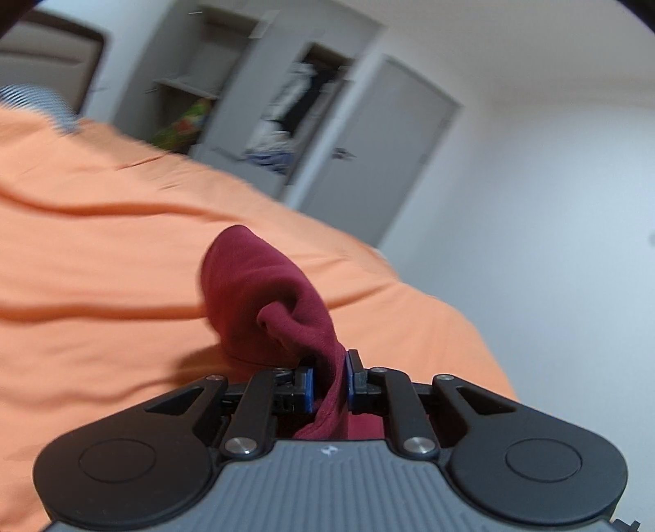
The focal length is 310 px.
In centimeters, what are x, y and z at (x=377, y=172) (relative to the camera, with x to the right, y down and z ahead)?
(43.4, -104.8, 271.7)

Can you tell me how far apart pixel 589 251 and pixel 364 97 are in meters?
2.193

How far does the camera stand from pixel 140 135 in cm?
232.8

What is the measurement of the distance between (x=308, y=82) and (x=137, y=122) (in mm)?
1662

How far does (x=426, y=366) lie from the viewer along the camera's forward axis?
0.534 m

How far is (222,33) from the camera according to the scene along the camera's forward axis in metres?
2.230

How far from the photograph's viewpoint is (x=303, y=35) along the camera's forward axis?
203.1cm

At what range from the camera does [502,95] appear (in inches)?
92.13

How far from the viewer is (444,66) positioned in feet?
7.438

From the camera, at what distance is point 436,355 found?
0.594 m

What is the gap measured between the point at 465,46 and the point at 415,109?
860 mm

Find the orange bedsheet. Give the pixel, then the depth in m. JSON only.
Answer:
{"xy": [102, 246], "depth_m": 0.323}

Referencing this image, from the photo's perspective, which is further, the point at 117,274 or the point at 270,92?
the point at 270,92

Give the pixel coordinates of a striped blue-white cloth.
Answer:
(49, 107)

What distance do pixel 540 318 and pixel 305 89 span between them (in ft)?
8.620

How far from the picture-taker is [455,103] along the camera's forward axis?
2445 millimetres

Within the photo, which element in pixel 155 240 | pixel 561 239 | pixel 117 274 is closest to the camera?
pixel 117 274

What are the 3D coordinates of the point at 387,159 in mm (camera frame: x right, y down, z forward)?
(524, -1171, 2665)

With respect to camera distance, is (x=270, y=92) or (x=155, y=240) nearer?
(x=155, y=240)
